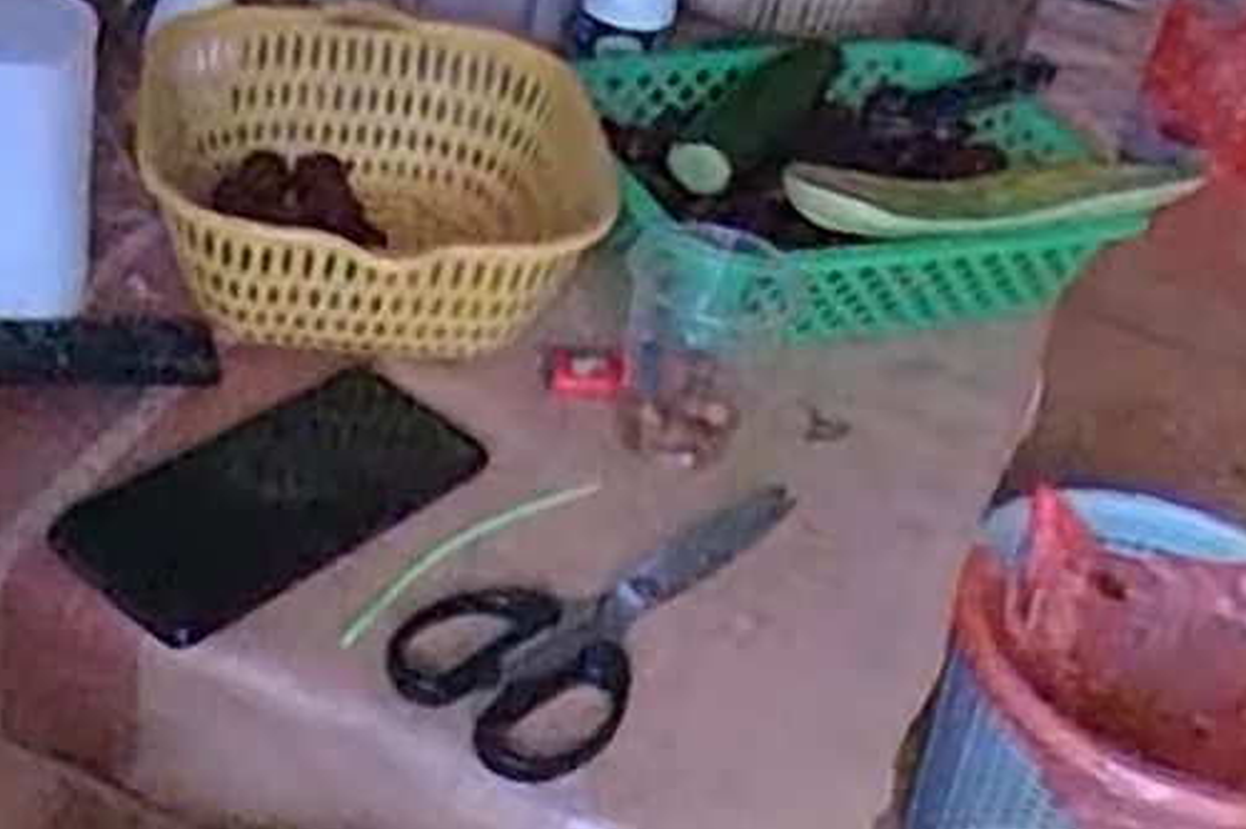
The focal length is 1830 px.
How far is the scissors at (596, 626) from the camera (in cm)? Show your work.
Edges: (385, 648), (797, 503)
Actual span across the view ≈ 16.0 cm
Span in the image = sqrt((797 - 385)^2 + (648 - 503)^2) = 437 px
Depth = focal length * actual span / span in the image = 1830 * 16.0 / 437 = 67.0 cm
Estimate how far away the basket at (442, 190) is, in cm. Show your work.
Edges: (140, 181), (617, 181)
Actual span across the view ≈ 20.9 cm
Span in the image = 617 - 140 = 477 px
Depth = focal length * actual span / span in the image = 1830 * 20.9 / 477 = 80.2 cm
